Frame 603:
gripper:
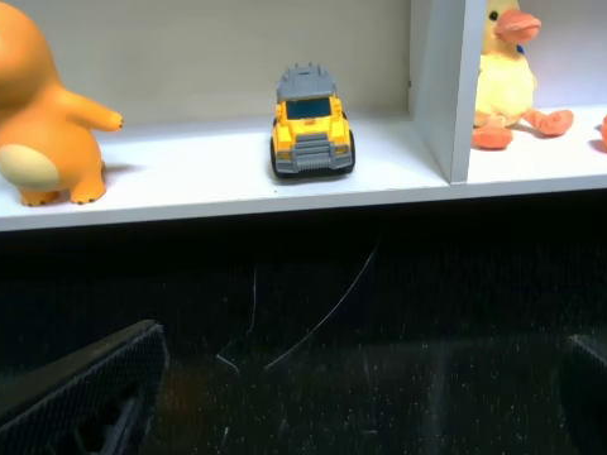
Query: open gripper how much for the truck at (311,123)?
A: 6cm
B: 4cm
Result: A
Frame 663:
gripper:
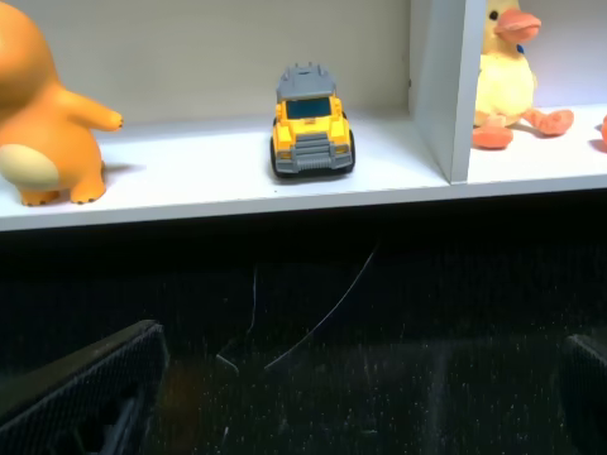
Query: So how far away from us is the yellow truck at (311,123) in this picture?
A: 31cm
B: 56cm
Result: A
